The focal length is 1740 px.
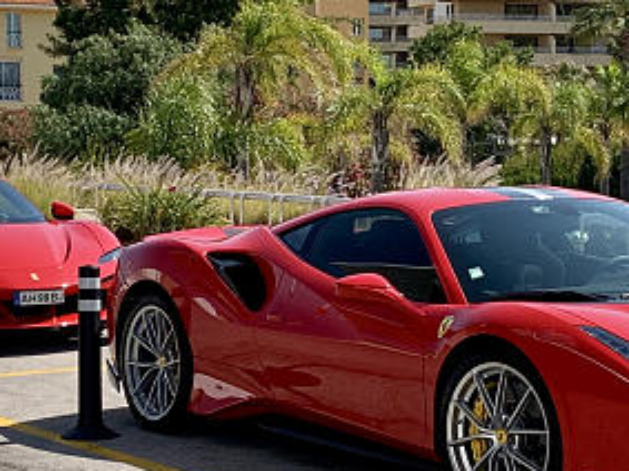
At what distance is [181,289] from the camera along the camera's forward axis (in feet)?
29.7

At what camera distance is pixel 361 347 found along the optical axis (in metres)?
7.74

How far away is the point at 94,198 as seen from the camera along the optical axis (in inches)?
935

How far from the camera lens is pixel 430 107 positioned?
2969cm

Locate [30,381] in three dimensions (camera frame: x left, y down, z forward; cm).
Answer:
(184, 94, 1135)

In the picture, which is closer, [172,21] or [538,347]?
[538,347]

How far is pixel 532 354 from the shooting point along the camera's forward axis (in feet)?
22.2

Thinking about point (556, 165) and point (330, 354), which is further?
point (556, 165)

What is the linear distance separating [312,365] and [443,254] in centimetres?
88

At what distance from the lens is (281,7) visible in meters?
31.9

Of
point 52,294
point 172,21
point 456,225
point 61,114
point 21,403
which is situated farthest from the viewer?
point 172,21

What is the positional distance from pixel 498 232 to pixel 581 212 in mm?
470

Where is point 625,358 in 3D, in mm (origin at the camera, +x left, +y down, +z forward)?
(-1168, 463, 6505)

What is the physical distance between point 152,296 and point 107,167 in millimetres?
16178

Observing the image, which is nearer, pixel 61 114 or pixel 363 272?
pixel 363 272

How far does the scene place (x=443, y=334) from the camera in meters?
7.27

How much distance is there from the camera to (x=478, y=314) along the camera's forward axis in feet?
23.3

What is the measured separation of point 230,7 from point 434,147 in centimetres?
2171

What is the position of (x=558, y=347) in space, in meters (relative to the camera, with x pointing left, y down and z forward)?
(-0.94, 0.43, 6.69)

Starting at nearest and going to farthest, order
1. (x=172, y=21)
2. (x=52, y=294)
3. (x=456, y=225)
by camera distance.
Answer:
(x=456, y=225) < (x=52, y=294) < (x=172, y=21)

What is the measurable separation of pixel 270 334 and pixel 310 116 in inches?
929

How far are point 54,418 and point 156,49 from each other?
5114 centimetres

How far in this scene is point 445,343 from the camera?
7.24 metres
